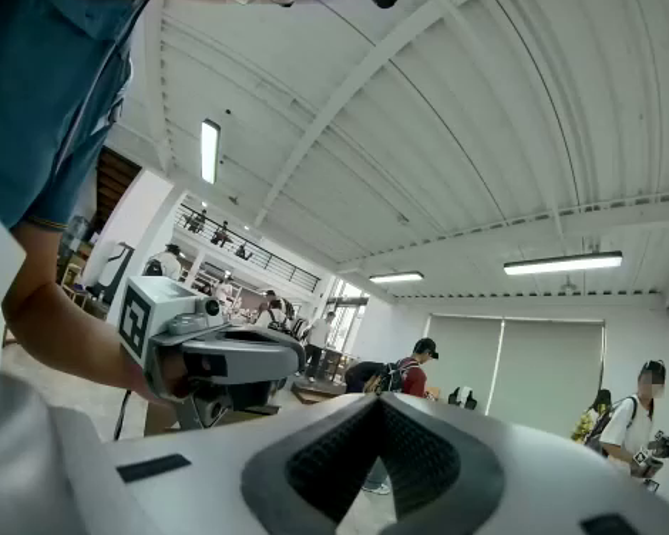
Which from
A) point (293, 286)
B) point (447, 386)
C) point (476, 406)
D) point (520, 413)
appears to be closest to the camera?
point (520, 413)

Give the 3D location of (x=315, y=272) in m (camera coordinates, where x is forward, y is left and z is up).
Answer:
(5.765, 0.514, -0.129)

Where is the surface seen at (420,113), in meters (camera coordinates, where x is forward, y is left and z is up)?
(1.235, -0.536, 1.082)

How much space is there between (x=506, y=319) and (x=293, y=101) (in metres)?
4.15

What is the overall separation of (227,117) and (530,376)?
17.008 ft

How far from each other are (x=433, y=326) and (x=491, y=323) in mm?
1251

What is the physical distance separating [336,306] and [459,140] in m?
4.50

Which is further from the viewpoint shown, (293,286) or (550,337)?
(293,286)

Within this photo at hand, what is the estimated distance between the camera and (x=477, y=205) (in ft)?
5.56

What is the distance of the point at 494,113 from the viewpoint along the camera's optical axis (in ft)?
3.14

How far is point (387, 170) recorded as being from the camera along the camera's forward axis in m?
1.85

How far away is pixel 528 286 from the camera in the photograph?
2.34 m

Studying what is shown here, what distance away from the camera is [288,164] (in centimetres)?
217.2

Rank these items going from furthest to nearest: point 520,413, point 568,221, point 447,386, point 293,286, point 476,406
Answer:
point 293,286 → point 447,386 → point 476,406 → point 520,413 → point 568,221

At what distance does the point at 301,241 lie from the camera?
4121 mm

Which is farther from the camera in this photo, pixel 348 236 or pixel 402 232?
pixel 348 236

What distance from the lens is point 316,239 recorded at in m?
3.89

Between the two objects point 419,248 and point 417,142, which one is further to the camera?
point 419,248

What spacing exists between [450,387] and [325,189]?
3847 mm

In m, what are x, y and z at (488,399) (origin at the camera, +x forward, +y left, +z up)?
(2.499, -2.451, -2.157)

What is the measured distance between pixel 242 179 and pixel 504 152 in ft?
10.12

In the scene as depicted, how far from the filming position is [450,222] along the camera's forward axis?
2.09 metres

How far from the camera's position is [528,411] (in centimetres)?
190.4
